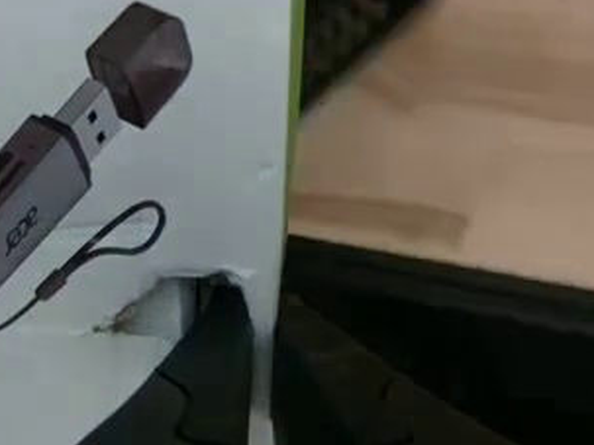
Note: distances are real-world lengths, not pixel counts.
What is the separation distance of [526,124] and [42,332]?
178 millimetres

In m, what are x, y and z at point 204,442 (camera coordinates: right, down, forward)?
(-0.009, 0.020, 0.058)

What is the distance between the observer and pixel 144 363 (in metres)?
0.104

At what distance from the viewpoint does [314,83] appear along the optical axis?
0.225 metres

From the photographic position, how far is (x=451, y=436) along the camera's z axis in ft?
0.209

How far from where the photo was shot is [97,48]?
87 millimetres

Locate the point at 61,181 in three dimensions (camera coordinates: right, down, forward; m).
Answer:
(-0.036, -0.006, 0.093)

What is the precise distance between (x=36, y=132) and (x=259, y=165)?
0.034 meters

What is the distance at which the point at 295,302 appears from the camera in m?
0.101

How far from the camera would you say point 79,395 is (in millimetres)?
105

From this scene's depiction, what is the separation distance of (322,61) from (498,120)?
2.45 inches

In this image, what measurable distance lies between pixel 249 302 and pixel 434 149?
151mm

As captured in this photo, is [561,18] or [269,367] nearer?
[269,367]

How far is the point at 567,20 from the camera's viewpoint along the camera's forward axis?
204mm

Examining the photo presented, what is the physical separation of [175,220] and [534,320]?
0.680 feet

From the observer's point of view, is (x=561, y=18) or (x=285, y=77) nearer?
(x=285, y=77)

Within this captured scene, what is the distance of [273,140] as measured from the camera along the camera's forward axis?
9.4 centimetres

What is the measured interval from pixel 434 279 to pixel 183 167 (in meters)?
0.187

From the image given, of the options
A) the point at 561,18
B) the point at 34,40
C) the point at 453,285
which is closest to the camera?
the point at 34,40

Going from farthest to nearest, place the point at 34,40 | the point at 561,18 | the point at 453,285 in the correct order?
the point at 453,285 > the point at 561,18 > the point at 34,40

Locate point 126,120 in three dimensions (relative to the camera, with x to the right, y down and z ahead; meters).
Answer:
(-0.025, -0.015, 0.091)

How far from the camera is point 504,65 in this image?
0.704 ft
